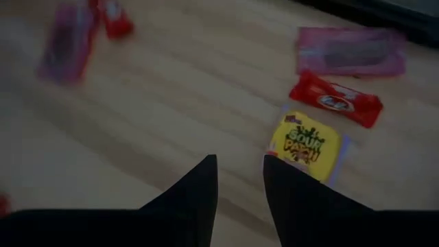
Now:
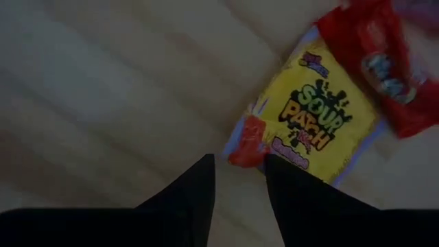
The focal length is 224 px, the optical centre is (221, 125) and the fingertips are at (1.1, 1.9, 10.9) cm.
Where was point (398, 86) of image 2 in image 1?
[343, 105]
